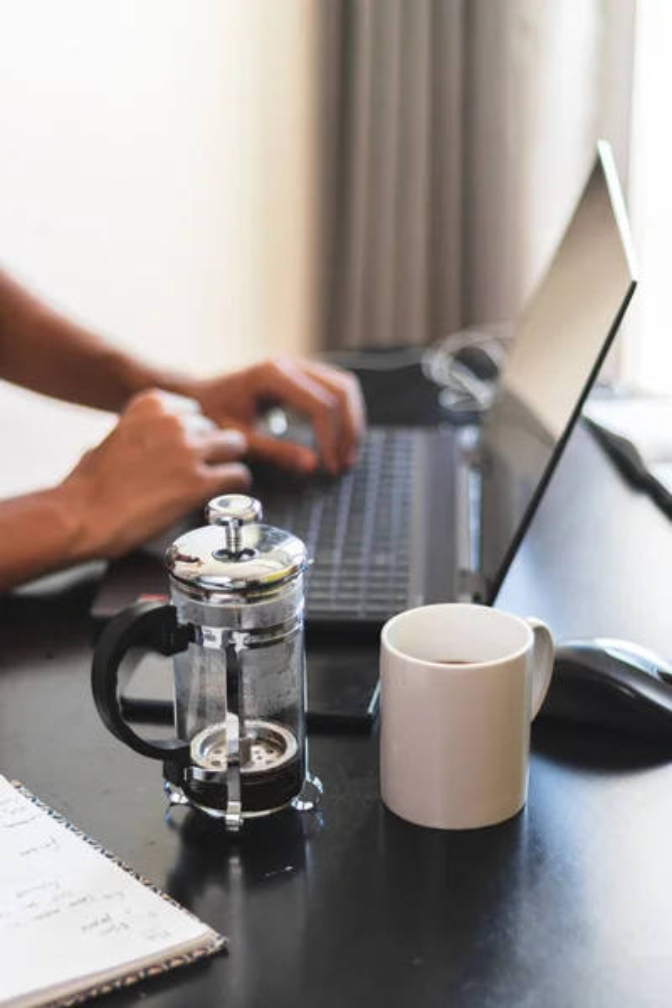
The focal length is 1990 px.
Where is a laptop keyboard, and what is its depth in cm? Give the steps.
Position in the image: (357, 531)
Edges: (335, 619), (383, 429)
Size in the image = sqrt((383 - 335)^2 + (619 - 429)^2) = 196 px
Actual size: about 13.8 cm
Depth = focal length * actual size / size in the image = 1990 * 13.8 / 196 = 140.1 cm
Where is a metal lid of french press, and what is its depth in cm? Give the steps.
Position in the image: (236, 550)
Edges: (167, 551), (304, 548)
Size in the image = sqrt((304 - 167)^2 + (551 - 548)^2) = 137 px
Actual size: about 6.9 cm
Depth = focal length * actual size / size in the image = 1990 * 6.9 / 137 = 100.2 cm
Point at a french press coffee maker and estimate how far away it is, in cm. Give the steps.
Position in the image: (224, 666)
Edges: (220, 498), (231, 827)
Size in the image = sqrt((231 - 220)^2 + (827 - 498)^2) = 329 px
Actual size: about 16.6 cm
Depth = focal length * actual size / size in the image = 1990 * 16.6 / 329 = 100.4 cm
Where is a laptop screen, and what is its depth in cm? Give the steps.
Position in the image: (555, 365)
Edges: (488, 593), (609, 147)
Size in the image = sqrt((609 - 488)^2 + (593 - 147)^2) = 462 px
Actual size: about 31.0 cm
Depth = focal length * actual size / size in the image = 1990 * 31.0 / 462 = 133.5 cm
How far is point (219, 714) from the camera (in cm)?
101.6
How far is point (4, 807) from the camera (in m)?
1.022
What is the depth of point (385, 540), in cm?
138.4
